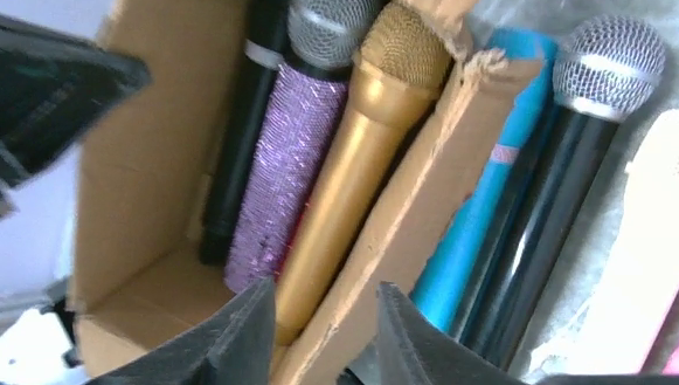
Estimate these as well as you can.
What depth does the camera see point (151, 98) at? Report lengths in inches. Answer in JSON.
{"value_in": 11.2}
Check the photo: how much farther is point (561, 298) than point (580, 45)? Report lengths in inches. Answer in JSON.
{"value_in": 1.7}
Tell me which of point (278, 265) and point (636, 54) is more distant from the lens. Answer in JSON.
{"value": "point (278, 265)"}
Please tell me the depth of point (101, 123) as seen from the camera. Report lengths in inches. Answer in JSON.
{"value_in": 10.3}
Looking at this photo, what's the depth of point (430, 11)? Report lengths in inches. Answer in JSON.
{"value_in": 7.8}
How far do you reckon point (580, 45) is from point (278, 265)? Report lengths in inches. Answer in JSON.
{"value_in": 9.0}
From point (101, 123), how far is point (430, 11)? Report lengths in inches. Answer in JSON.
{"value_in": 6.8}
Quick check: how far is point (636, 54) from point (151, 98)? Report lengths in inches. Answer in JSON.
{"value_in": 9.8}
